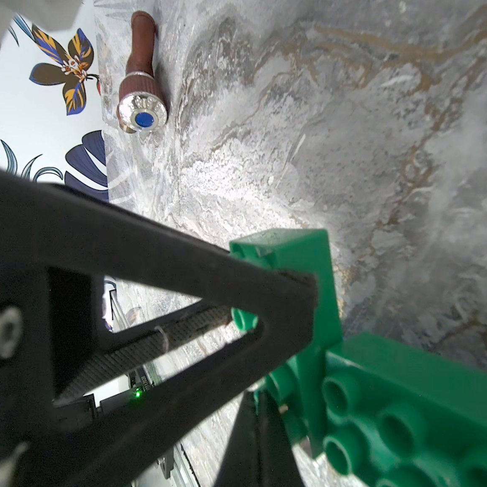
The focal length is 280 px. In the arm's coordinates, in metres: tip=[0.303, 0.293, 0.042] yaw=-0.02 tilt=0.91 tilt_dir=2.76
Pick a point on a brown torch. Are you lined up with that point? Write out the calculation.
Brown torch: at (140, 87)
Where the gripper would land if lowered vertically: (334, 365)
Offset right in the image ~ -0.176 m
Offset up in the image ~ 0.141 m
Image right, in the arm's axes = (cos(yaw), sin(yaw)) = (cos(-0.02), sin(-0.02)) = (1.000, -0.020)
Image up, in the arm's axes = (-sin(yaw), cos(yaw)) = (0.020, 1.000)
Move = offset right * image right + offset up * image up = -0.176 * (1.000, -0.020) + 0.141 * (0.020, 1.000) = (-0.173, 0.145) m
Target = tip + move = (0.303, 0.293) + (-0.173, 0.145) = (0.130, 0.438) m
Distance to move = sqrt((-0.173)**2 + 0.145**2) = 0.226 m
Lined up (within 0.02 m)? 0.226 >= 0.02, so no
